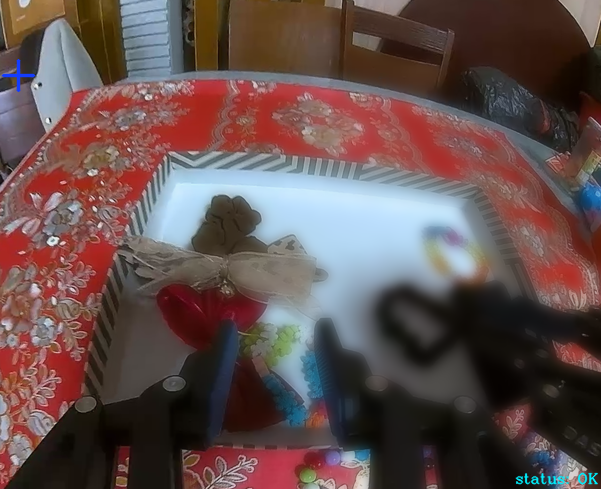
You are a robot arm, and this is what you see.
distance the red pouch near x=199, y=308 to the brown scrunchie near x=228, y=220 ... 87 millimetres
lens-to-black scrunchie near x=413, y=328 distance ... 207 millimetres
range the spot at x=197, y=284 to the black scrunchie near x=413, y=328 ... 156 millimetres
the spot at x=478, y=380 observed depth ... 183 millimetres
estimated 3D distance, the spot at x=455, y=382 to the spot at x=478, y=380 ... 23 millimetres
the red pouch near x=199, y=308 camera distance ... 153 millimetres
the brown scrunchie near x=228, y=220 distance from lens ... 222 millimetres
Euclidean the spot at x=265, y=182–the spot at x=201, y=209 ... 66 millimetres
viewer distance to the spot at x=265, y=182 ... 275 millimetres
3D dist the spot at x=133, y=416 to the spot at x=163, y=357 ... 117 millimetres
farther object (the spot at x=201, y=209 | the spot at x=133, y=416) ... The spot at x=201, y=209
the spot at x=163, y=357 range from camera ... 166 millimetres
